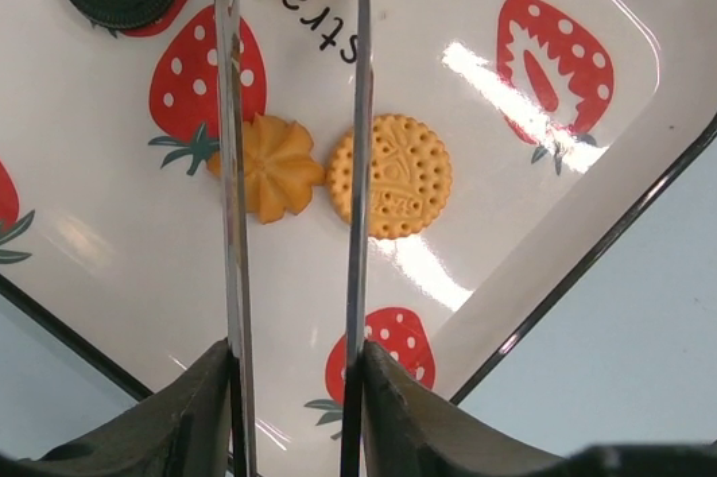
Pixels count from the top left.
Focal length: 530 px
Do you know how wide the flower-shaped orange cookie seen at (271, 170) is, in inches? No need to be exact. ~1 inch
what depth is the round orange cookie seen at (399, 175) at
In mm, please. ~204 millimeters
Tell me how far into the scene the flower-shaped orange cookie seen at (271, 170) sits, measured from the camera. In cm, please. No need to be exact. ~20 centimeters
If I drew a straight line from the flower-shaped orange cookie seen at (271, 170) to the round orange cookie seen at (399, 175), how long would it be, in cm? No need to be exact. ~5 centimeters
